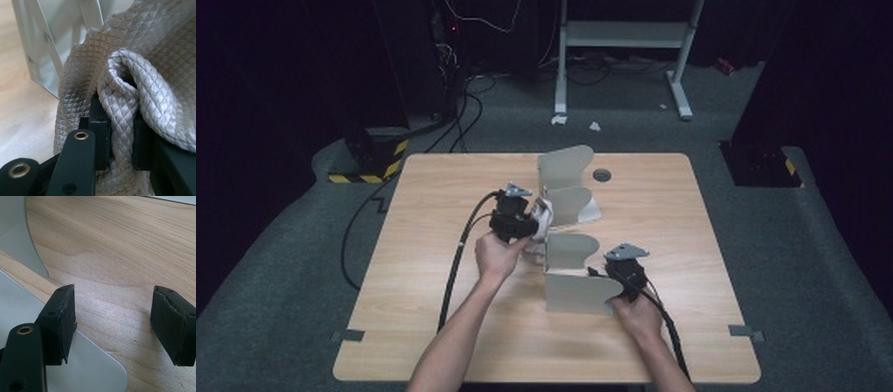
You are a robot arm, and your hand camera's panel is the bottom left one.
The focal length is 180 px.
The camera depth at point (51,315) is 68 millimeters.
The camera is separated from point (131,339) by 103 millimeters.
Point (127,227) lies at roughly 150 millimeters from the camera.
Between point (170,381) and point (178,223), the one that lies farther from the camera is point (178,223).
Seen from the camera, point (148,362) lies at a depth of 97 millimeters.
The range from the camera to point (3,313) is 111 millimeters.
